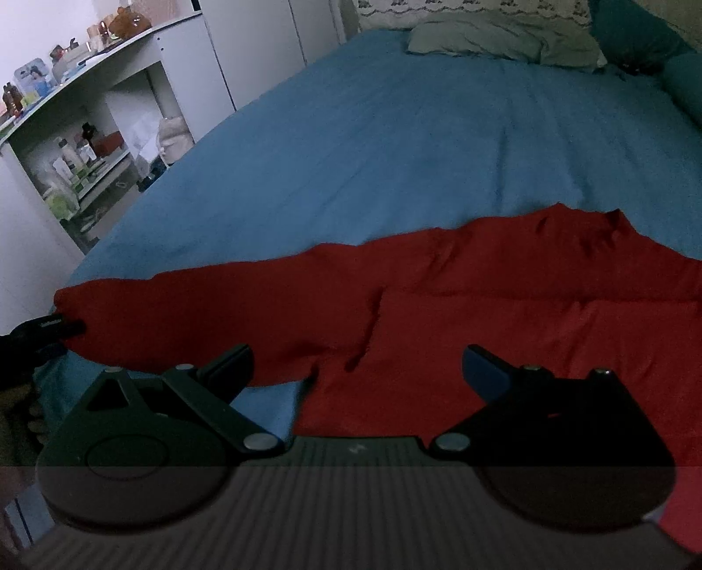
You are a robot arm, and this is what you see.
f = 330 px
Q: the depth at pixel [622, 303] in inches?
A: about 8.1 inches
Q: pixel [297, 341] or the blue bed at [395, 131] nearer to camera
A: pixel [297, 341]
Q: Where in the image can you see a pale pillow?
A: [504, 39]
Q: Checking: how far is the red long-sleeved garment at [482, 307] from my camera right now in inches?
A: about 9.0 inches
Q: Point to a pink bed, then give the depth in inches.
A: no pink bed in view
